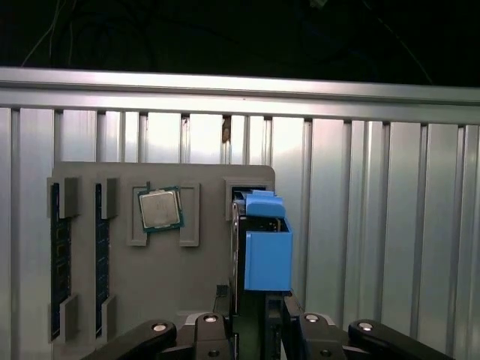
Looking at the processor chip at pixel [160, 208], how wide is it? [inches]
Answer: 1.4
